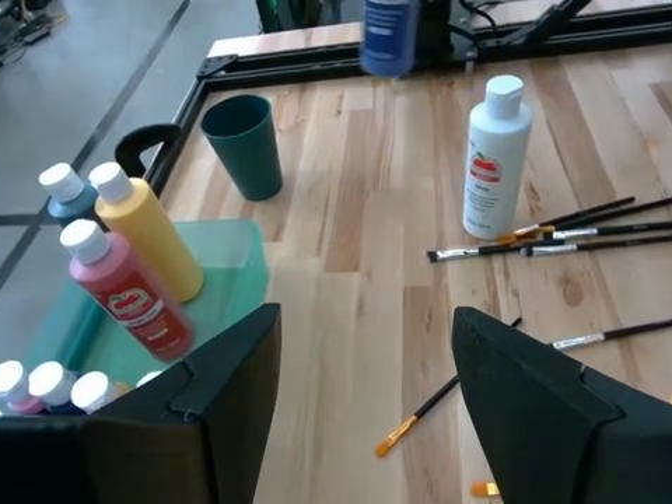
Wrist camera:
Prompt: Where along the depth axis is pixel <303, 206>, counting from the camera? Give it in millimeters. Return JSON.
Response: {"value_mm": 541}

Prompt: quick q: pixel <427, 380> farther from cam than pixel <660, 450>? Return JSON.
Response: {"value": true}

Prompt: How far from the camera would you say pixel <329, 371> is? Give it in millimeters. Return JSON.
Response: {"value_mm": 401}

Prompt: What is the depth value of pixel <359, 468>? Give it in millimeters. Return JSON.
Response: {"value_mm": 346}

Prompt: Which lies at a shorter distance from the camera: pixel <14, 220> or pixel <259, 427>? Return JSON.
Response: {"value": "pixel <259, 427>"}

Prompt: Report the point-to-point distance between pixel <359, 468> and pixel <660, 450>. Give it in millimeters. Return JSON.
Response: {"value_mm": 331}

